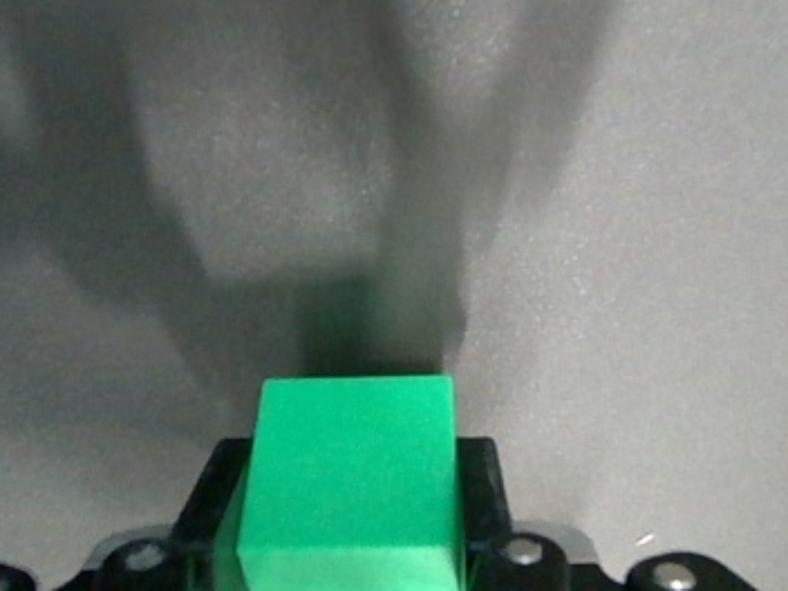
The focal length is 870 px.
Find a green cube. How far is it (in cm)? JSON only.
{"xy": [348, 547], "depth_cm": 12.8}
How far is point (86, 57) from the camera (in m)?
0.124
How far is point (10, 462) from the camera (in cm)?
17.6
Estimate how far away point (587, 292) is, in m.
0.158
